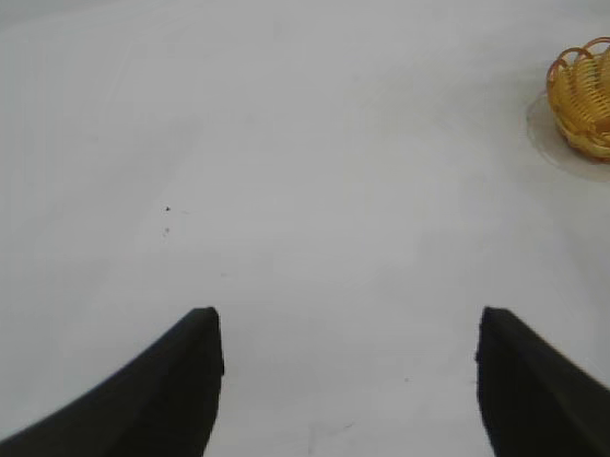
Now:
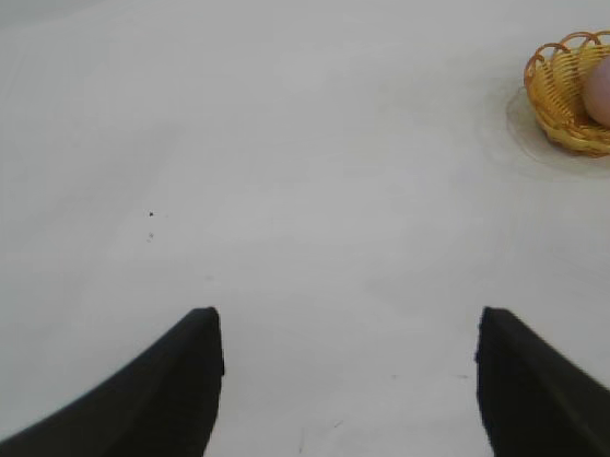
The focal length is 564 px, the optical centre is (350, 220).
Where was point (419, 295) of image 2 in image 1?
[431, 299]
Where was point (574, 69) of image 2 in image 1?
[597, 75]
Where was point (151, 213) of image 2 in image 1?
[167, 208]
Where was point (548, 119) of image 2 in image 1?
[569, 125]
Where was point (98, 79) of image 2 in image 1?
[118, 72]
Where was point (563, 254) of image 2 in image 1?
[580, 262]
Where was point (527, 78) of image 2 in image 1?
[549, 82]
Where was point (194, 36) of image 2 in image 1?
[214, 32]
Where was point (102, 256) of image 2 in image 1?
[115, 248]
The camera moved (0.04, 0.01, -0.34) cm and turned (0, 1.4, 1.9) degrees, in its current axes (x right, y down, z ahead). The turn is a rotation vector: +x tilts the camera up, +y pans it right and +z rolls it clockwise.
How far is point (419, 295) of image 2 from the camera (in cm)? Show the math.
In image 1: (431, 299)
Lens distortion: small
Without the rotation = (431, 299) rotated by (0, -1.4, -1.9) degrees = (420, 296)
Parallax in x = 420 - 419 = 1 px, too small to triangulate
Estimated depth: about 39.0 cm
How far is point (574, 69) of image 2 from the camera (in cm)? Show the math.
In image 1: (597, 75)
Lens distortion: small
Without the rotation = (597, 75) rotated by (0, -1.4, -1.9) degrees = (576, 69)
Parallax in x = 576 - 574 = 2 px, too small to triangulate
Estimated depth: about 48.2 cm
